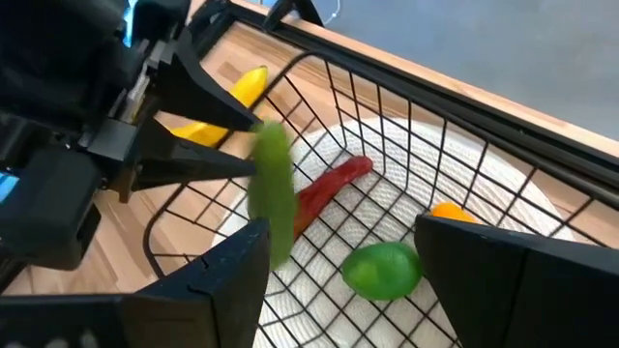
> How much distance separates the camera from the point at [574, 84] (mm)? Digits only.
1097
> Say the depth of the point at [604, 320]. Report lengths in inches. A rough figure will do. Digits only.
2
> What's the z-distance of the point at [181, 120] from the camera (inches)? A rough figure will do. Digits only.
19
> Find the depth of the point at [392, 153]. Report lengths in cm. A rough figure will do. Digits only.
34
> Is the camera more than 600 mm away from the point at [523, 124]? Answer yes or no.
no
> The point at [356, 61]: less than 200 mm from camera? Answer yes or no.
no
